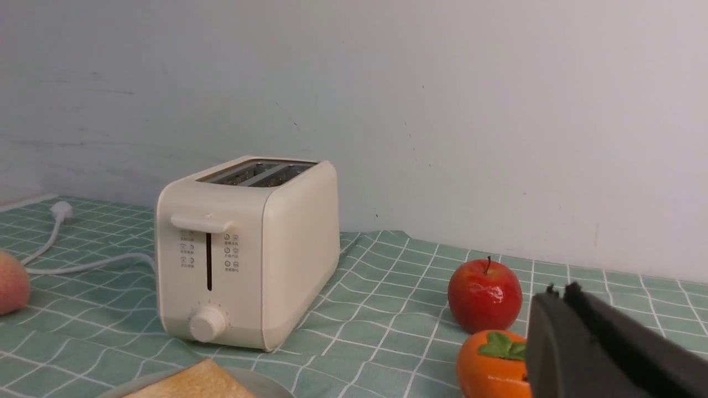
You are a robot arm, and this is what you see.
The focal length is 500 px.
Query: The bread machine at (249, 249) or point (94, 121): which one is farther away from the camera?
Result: Looks like point (94, 121).
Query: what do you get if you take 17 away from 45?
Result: 28
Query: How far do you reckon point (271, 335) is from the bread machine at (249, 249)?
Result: 90 mm or so.
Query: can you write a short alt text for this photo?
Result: a cream toaster on a green checked tablecloth, with a red apple and an orange fruit nearby.
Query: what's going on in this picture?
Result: a dark gripper reaches in at the lower right over a table with a toaster, some fruit and a slice of bread in a dish.
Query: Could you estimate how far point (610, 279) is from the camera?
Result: Estimated at 680 mm.
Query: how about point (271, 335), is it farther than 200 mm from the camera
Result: Yes.
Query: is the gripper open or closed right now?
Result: can't tell from this view
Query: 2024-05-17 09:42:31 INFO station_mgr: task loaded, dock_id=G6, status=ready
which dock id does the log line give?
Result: the dock id is G6.
